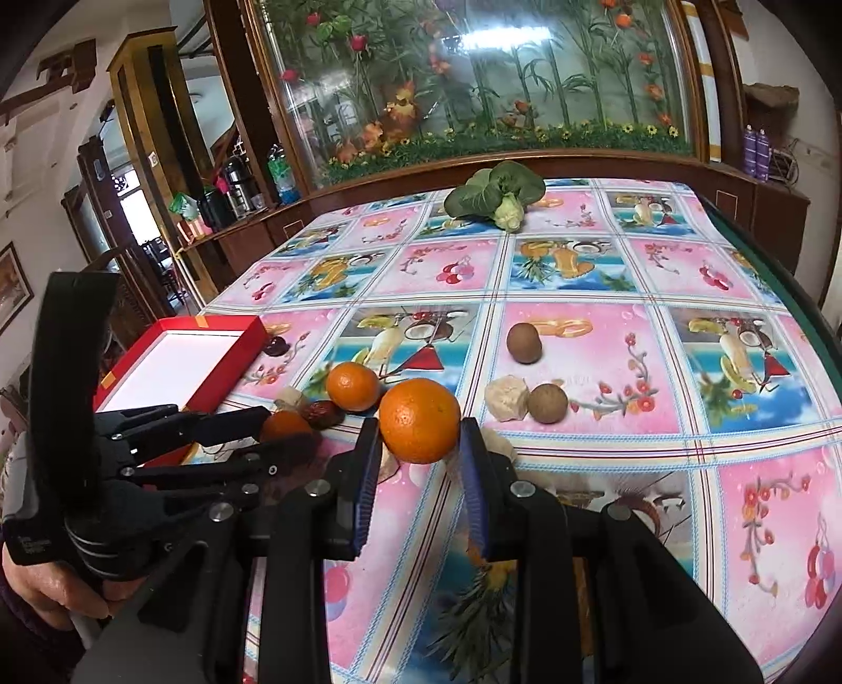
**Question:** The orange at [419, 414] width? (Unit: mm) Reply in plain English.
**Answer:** I'd put it at 28 mm.

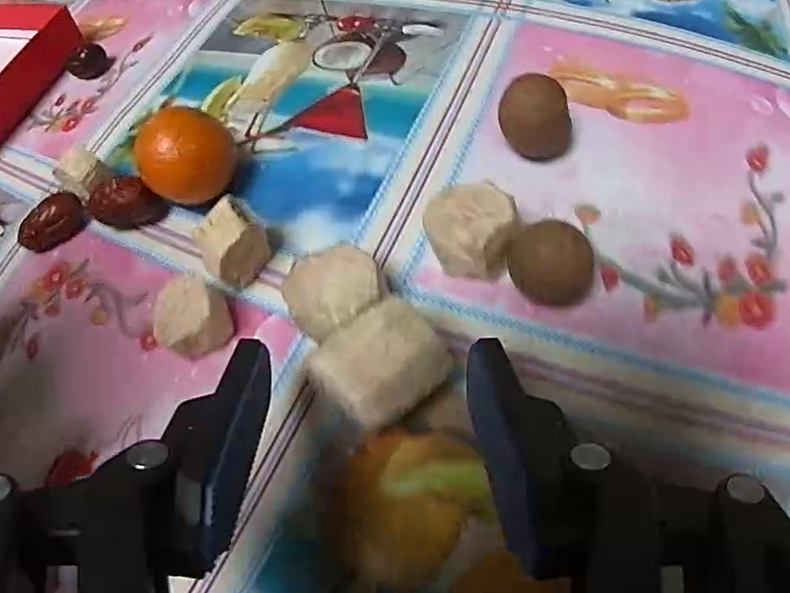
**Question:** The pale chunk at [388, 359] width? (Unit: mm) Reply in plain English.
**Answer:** I'd put it at 27 mm.

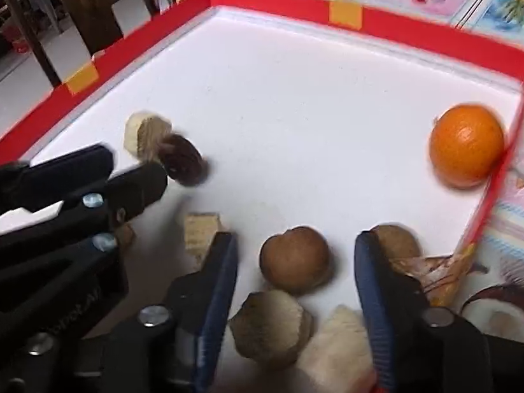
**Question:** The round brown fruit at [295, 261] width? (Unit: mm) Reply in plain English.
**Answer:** I'd put it at 25 mm.

